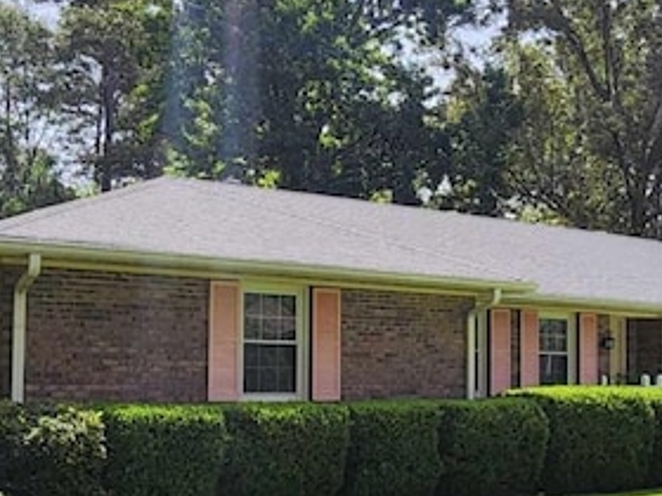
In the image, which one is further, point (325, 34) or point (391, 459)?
point (325, 34)

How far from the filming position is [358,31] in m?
31.3

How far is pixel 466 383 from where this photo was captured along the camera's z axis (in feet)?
44.3

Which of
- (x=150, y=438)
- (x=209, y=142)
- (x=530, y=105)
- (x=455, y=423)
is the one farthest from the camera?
(x=530, y=105)

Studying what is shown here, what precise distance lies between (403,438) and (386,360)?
6.07 ft

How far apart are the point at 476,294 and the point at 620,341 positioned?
5059 millimetres

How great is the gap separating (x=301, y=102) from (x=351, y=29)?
268 cm

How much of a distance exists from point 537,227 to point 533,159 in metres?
14.5

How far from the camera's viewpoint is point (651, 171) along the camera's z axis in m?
32.5

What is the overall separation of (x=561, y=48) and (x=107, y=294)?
89.7ft

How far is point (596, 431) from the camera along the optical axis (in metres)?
13.1

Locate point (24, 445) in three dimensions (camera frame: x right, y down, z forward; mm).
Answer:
(-2605, 1698, 8934)

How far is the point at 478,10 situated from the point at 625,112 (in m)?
5.74

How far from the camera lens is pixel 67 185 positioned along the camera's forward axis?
39.6 m

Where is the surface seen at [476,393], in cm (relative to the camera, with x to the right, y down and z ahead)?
(209, 208, 1447)

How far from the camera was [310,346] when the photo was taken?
12.4m

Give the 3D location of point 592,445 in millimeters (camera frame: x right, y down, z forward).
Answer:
(3418, 2581, 13062)

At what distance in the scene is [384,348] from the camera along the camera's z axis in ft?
42.6

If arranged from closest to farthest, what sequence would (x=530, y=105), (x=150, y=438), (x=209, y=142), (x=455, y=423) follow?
(x=150, y=438)
(x=455, y=423)
(x=209, y=142)
(x=530, y=105)

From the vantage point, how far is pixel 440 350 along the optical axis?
13452 millimetres

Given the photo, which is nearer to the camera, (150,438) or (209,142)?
(150,438)

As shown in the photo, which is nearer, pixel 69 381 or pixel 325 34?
pixel 69 381

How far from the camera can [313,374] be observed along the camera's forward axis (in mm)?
12348
